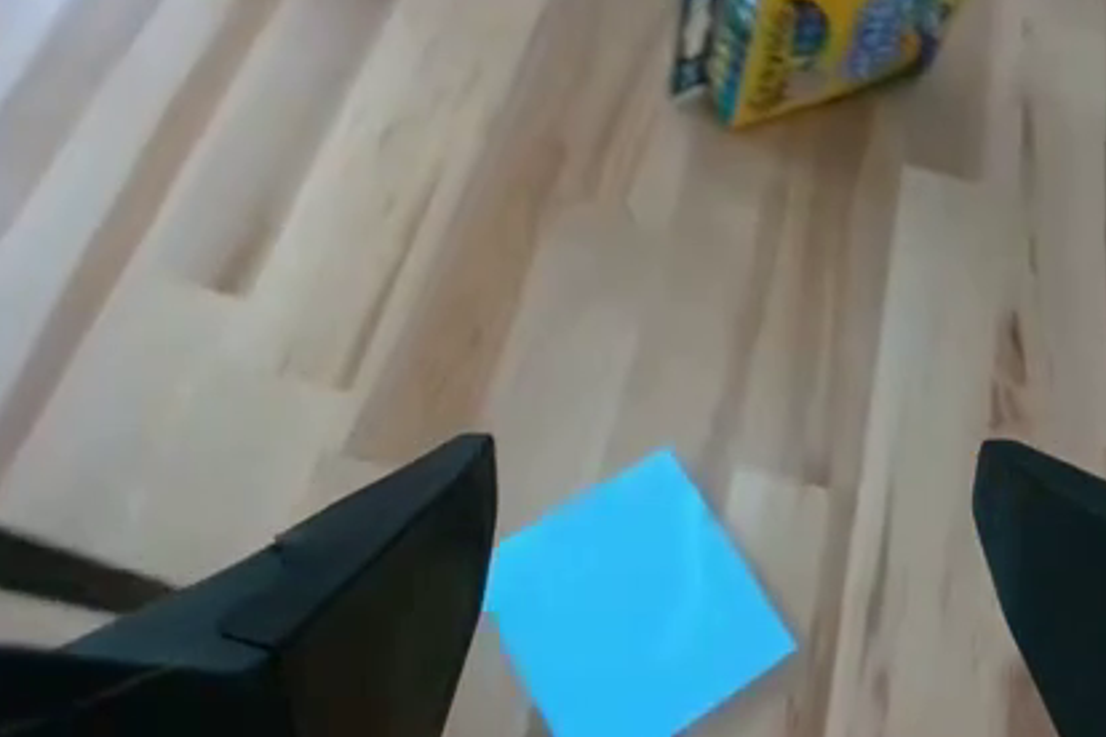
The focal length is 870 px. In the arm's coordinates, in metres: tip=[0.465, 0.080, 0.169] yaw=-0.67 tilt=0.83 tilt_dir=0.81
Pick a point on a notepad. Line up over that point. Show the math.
Notepad: pixel (639, 610)
Where the gripper would land: (654, 652)
Offset right in the picture ≈ -0.004 m
Offset up in the picture ≈ 0.012 m
Picture right, in the arm's axes = (cos(yaw), sin(yaw)) = (cos(-0.67), sin(-0.67)) = (0.784, -0.621)
Picture up, in the arm's axes = (-sin(yaw), cos(yaw)) = (0.621, 0.784)
Move = offset right · picture right + offset up · picture up = -0.004 · (0.784, -0.621) + 0.012 · (0.621, 0.784) = (0.004, 0.012) m
Target = tip + move = (0.465, 0.080) + (0.004, 0.012) = (0.469, 0.092) m
Distance to move = √(0.004² + 0.012²) = 0.013 m
Lined up to begin with (within 0.02 m)? 0.013 < 0.02, so yes
